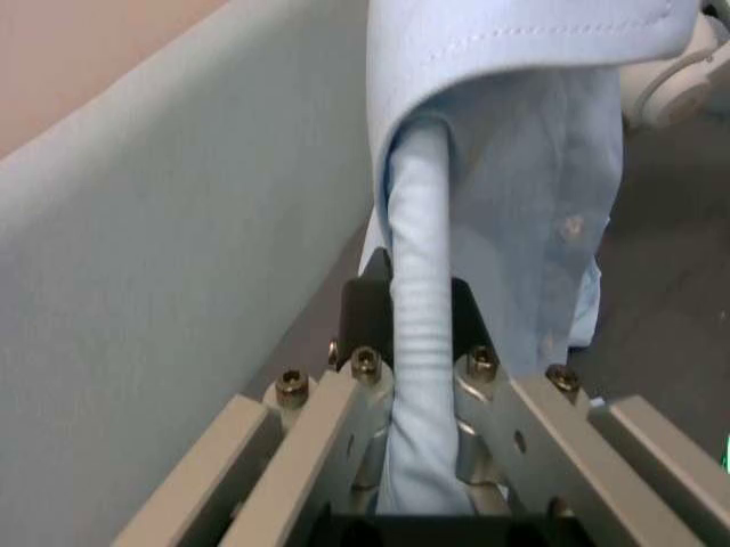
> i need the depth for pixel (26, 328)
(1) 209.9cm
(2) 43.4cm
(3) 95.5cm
(2)
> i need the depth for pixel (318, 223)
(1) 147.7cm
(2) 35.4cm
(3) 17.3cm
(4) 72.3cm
(4)
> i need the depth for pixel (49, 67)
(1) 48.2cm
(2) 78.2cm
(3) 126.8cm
(1)
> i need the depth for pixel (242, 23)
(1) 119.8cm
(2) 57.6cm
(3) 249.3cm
(2)
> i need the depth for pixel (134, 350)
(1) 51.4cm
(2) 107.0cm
(1)
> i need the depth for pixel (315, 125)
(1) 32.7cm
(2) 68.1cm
(2)
